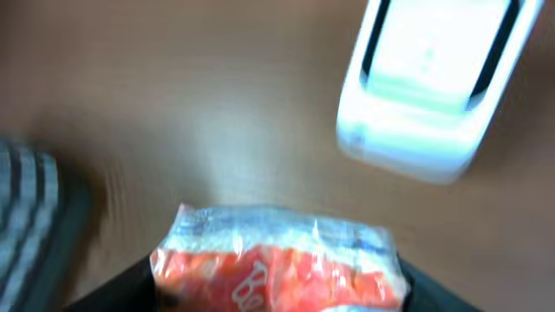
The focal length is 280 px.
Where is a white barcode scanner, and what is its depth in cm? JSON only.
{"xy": [434, 87], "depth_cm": 16.8}
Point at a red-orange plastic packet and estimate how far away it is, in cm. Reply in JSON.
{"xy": [277, 259], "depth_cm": 6.6}
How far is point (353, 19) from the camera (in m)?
0.265
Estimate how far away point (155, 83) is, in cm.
33.5
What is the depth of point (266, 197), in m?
0.259
